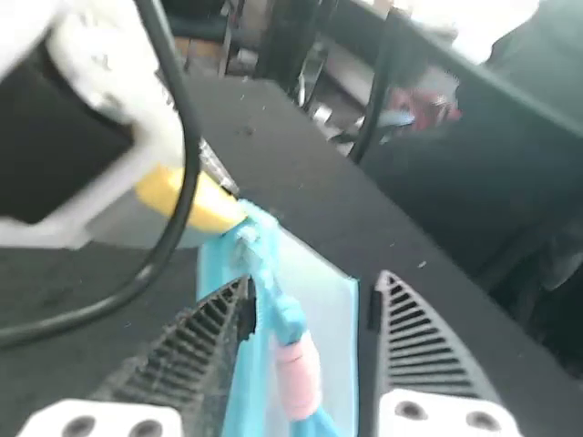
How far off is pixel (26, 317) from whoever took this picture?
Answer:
11.5 inches
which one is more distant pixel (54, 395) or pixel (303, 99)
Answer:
pixel (303, 99)
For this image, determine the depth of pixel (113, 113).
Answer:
3.5 inches
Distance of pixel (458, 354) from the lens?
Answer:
4.0 inches
